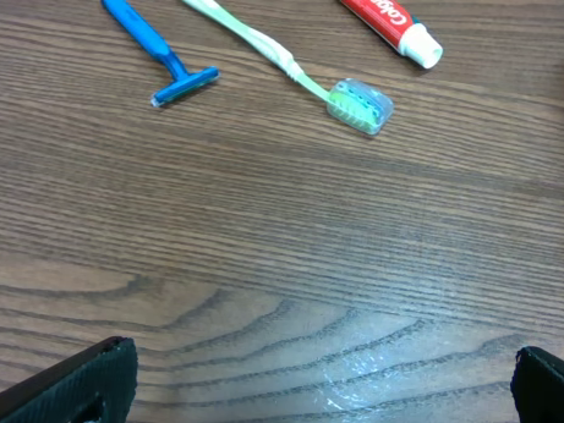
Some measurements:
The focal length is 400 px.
Input: If every pixel's y is replaced by the image height minus y, which side of the toothbrush at (359, 104) does the blue razor at (187, 81) land on, left or right?
A: left B: right
Output: A
Input: Horizontally speaking, is the blue razor at (187, 81) between the toothpaste tube at (408, 38) and the right edge of the image?
A: yes B: no
Output: B
Input: Turn the image a quarter turn anticlockwise: which of the toothbrush at (359, 104) or the toothpaste tube at (408, 38) is then nearer the right-hand edge?
A: the toothpaste tube B: the toothbrush
Output: B
Input: If you scatter-plot the objects' pixel coordinates on matplotlib's default y-up axes without inverting them, which of the toothbrush at (359, 104) or the toothpaste tube at (408, 38) is plotted higher?
A: the toothpaste tube B: the toothbrush
Output: B
